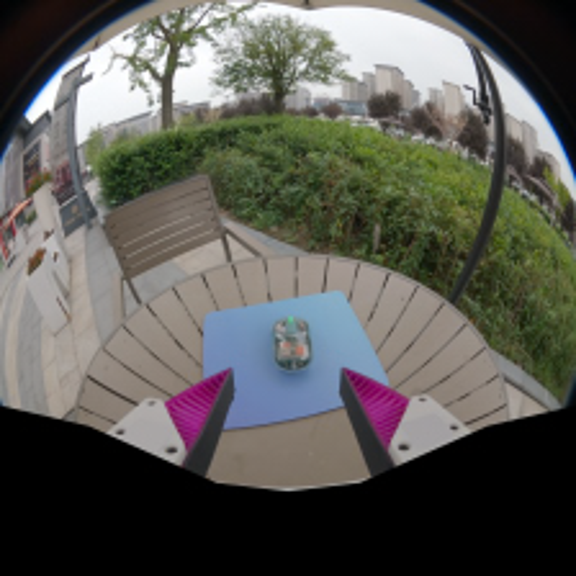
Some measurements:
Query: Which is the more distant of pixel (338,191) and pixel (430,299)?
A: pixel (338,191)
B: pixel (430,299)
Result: A
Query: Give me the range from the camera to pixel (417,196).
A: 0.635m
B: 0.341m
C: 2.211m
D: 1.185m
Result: D
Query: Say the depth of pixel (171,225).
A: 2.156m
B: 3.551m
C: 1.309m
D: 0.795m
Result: D
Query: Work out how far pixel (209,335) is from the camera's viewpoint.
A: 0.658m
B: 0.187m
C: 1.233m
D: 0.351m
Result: D
